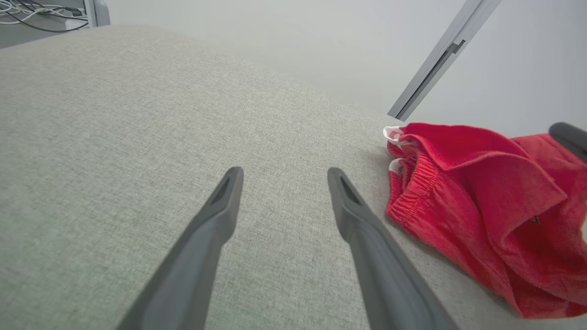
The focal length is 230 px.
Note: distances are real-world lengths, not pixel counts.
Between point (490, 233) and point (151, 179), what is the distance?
25.3 centimetres

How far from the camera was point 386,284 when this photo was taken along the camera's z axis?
0.057 metres

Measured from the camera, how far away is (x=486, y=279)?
17.2 cm

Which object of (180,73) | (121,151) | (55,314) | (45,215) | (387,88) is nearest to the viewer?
(55,314)

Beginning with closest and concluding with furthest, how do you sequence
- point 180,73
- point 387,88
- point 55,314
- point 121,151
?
point 55,314, point 121,151, point 180,73, point 387,88

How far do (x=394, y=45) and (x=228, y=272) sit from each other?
25.70 inches

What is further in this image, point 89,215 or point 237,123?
point 237,123

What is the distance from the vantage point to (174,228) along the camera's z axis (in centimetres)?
14.6

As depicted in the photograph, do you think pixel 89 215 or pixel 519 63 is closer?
pixel 89 215

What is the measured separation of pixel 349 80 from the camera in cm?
66.3

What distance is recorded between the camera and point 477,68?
1.890 ft

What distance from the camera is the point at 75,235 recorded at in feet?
0.417

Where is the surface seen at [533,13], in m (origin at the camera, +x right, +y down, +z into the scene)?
(0.554, -0.333, 0.480)

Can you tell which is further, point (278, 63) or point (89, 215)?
point (278, 63)

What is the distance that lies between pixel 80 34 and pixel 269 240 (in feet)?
1.250

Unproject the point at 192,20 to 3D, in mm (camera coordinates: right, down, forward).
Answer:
(-298, -410, 664)

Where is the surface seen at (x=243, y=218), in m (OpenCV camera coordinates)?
(-0.035, 0.044, 0.163)

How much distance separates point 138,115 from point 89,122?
0.037 meters

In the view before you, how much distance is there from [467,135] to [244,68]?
29.5 centimetres

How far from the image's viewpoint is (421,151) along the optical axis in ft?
0.656

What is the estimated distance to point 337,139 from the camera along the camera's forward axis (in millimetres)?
269

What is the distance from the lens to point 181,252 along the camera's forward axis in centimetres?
6.5

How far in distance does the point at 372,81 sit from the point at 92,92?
631mm
